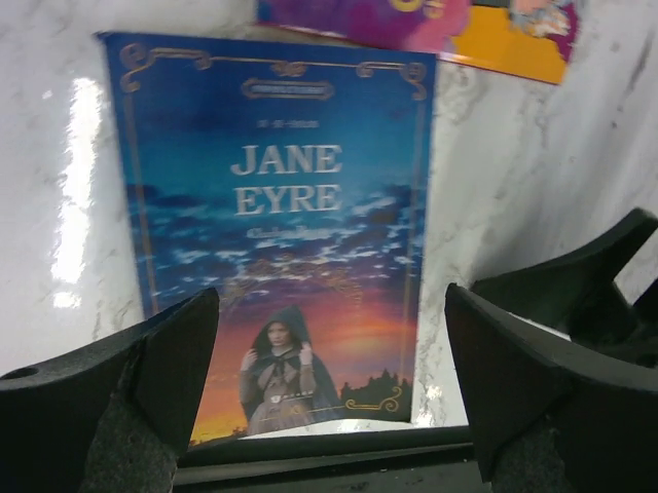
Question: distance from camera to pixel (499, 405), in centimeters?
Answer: Approximately 10.0 centimetres

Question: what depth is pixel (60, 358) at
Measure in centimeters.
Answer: Approximately 8.6 centimetres

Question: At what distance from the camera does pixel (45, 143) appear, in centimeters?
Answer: Approximately 17.5 centimetres

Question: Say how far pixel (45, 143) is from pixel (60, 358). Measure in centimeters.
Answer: Approximately 13.2 centimetres

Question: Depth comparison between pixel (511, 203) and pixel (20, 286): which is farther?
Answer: Pixel (511, 203)

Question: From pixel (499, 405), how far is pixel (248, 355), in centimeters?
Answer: Approximately 14.8 centimetres

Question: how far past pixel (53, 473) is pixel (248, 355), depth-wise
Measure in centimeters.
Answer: Approximately 15.1 centimetres

